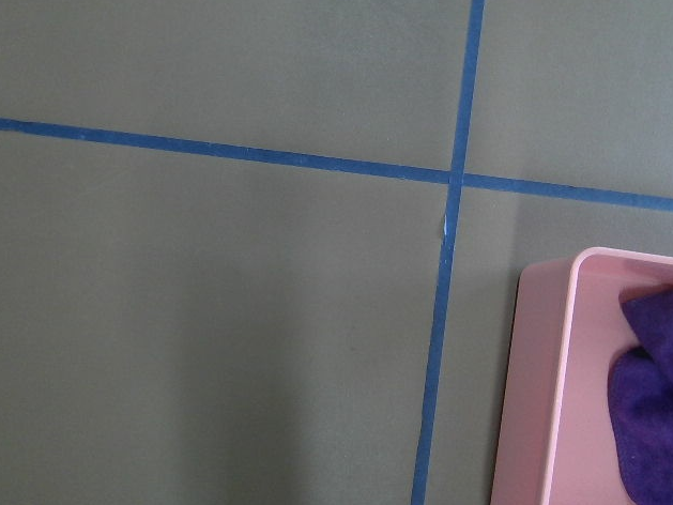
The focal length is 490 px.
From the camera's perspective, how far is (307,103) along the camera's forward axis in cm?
38.3

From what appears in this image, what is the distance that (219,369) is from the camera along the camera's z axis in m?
0.381

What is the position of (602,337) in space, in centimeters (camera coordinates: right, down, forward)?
(20.4, 6.5, 37.9)

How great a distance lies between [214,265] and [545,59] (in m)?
0.302

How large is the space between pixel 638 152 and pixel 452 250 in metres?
0.164

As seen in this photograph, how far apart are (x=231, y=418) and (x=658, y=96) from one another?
415mm

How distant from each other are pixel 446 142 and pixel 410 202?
0.054 metres

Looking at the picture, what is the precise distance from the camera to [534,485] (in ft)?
0.963

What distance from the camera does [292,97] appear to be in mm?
383

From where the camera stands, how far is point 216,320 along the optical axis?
0.381m

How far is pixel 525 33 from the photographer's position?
38.4 centimetres

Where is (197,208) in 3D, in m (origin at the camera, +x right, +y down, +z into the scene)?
(-0.107, -0.034, 0.382)

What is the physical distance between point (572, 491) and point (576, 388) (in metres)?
0.078

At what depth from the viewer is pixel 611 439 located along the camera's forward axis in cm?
37.8

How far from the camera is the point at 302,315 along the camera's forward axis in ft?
1.251

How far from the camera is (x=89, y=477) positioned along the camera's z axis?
0.380 metres

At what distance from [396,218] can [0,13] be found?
13.74 inches

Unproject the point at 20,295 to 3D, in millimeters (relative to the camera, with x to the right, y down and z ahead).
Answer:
(-243, 33, 381)
